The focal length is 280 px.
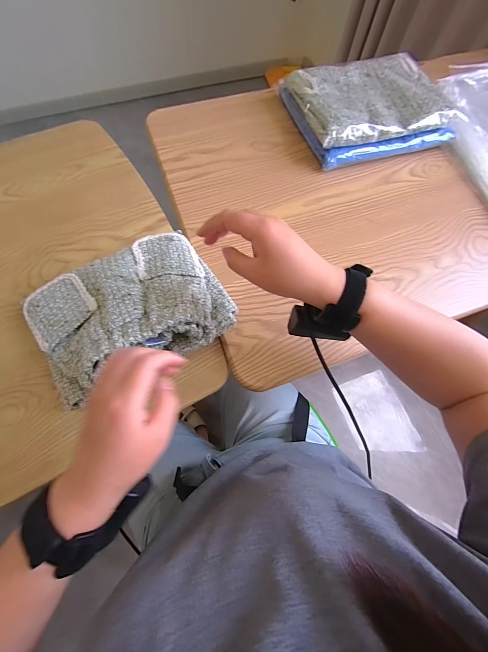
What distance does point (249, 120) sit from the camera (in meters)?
0.573

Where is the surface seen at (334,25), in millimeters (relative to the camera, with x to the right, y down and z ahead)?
(520, -1735, 1617)

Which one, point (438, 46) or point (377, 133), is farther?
point (438, 46)

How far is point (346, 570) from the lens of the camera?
16.9 centimetres

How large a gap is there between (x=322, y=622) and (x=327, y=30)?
2456mm

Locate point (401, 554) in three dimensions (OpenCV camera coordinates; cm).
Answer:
(9.6, 13.9, 17.0)

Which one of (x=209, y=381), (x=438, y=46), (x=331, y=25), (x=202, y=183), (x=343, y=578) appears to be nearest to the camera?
(x=343, y=578)

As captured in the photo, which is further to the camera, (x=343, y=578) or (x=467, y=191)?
(x=467, y=191)

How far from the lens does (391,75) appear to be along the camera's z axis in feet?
1.764

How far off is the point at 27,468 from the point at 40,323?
18.0 cm

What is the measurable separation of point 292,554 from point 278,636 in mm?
42

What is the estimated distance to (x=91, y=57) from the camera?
1833 mm

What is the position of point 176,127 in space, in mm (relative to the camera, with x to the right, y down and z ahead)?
(-135, -396, 558)

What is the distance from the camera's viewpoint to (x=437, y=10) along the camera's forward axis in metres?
0.934

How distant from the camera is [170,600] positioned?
194mm

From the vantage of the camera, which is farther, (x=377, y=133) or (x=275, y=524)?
(x=377, y=133)

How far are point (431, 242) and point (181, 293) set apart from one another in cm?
43.0

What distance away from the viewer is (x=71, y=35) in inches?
67.80

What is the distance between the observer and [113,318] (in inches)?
12.92

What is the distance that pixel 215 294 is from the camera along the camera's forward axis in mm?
398

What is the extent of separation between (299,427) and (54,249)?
1.700ft

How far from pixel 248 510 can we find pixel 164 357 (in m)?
0.146

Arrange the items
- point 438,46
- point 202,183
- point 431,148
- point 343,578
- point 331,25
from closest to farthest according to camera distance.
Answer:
1. point 343,578
2. point 202,183
3. point 431,148
4. point 438,46
5. point 331,25
